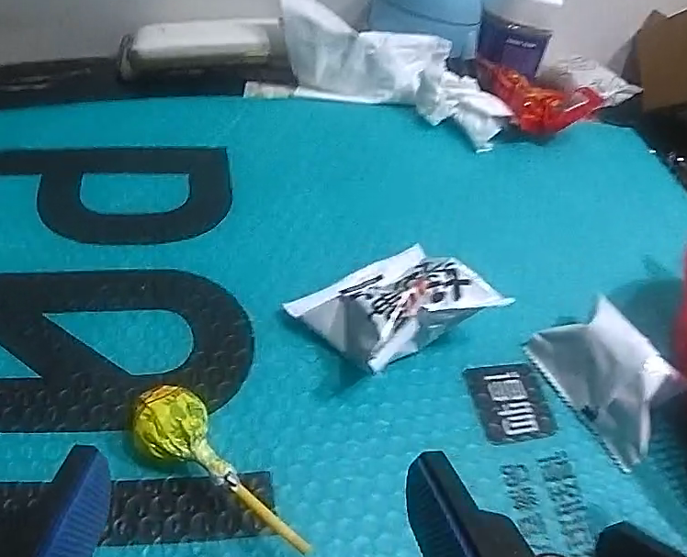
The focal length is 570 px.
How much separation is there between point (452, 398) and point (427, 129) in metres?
0.209

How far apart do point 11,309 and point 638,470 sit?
0.288 metres

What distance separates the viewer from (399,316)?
0.707 feet

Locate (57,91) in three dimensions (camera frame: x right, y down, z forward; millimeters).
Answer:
(-199, -138, 350)

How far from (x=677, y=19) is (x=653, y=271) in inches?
11.51

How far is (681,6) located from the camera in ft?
1.551

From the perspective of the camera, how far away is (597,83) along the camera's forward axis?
445 mm

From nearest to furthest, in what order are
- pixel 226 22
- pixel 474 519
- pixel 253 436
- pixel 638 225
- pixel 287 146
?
pixel 474 519 → pixel 253 436 → pixel 287 146 → pixel 638 225 → pixel 226 22

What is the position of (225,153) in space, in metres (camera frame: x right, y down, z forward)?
(-0.066, -0.072, 0.315)

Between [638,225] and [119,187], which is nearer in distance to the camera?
[119,187]

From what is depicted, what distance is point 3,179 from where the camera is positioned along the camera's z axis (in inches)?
10.43

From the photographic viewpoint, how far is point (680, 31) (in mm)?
434

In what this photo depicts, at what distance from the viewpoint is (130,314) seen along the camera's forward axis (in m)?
0.224

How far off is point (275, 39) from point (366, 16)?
104 millimetres

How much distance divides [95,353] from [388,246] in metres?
0.152

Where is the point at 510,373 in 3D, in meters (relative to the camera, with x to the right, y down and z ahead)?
(0.076, 0.042, 0.245)

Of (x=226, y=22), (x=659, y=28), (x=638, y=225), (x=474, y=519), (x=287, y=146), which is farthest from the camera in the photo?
(x=659, y=28)

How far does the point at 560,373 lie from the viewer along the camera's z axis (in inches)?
9.66

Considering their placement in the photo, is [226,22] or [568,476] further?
[226,22]

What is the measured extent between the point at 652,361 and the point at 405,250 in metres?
0.128

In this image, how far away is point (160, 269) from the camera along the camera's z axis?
0.245m

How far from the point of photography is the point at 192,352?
218 millimetres

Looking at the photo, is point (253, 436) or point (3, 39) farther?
point (3, 39)
